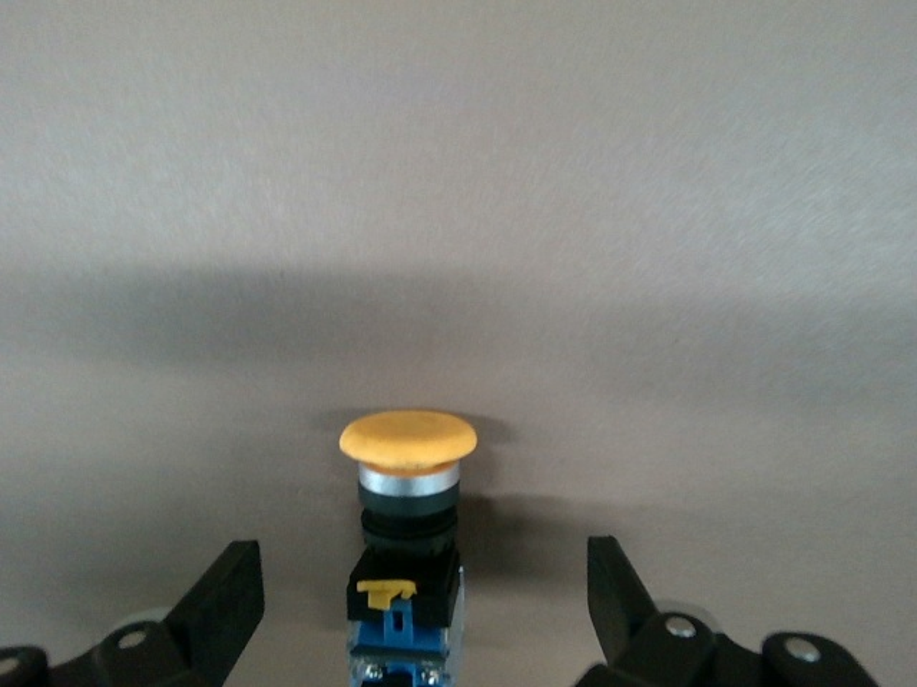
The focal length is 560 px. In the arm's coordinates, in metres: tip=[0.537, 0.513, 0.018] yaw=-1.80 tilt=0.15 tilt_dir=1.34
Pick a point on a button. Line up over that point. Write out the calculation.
Button: pixel (409, 550)
Where the gripper would land: (425, 547)
Gap right in the image: about -0.003 m
Gap up in the image: about 0.001 m
Image right, in the arm's axes = (cos(yaw), sin(yaw)) = (cos(-1.80), sin(-1.80)) = (-0.227, -0.974)
Image up, in the arm's axes = (-sin(yaw), cos(yaw)) = (0.974, -0.227)
Move = gap right * image right + gap up * image up = -0.003 * (-0.227, -0.974) + 0.001 * (0.974, -0.227) = (0.002, 0.003) m
Goal = tip + move = (0.537, 0.513) + (0.002, 0.003) = (0.539, 0.516) m
Distance to move = sqrt(0.002^2 + 0.003^2) = 0.004 m
Lined up to begin with (within 0.02 m)? 0.004 < 0.02, so yes
